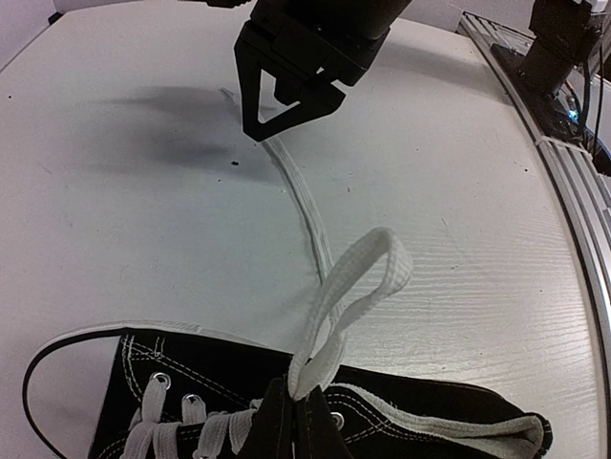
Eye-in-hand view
How far are the shoe near column 449, row 421 and the spot at pixel column 294, row 84 from each other? 181mm
Guess how far the spot at pixel column 144, row 296 is from the lens. 172mm
which of the shoe near column 449, row 421 and the spot at pixel column 537, row 422 does the camera see from farther away The shoe near column 449, row 421
Can you tell me which is farther away, the spot at pixel column 101, row 32 or the spot at pixel column 313, row 147? The spot at pixel column 101, row 32
Tell me the distance from the viewpoint to the spot at pixel column 548, row 325. 180mm
From the camera's point of view, which is nearer: the spot at pixel column 158, row 412 or the spot at pixel column 294, row 84? The spot at pixel column 158, row 412
